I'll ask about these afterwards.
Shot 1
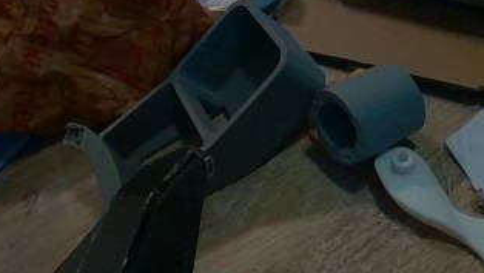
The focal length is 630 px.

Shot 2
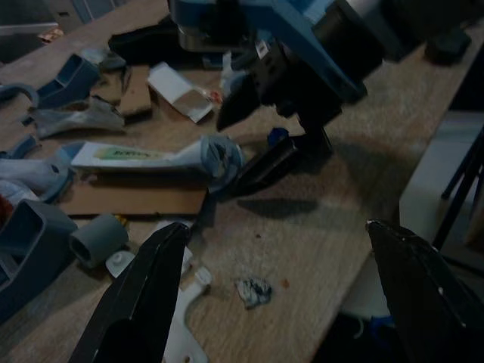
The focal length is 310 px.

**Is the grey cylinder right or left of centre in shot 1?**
right

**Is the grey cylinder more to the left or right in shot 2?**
left

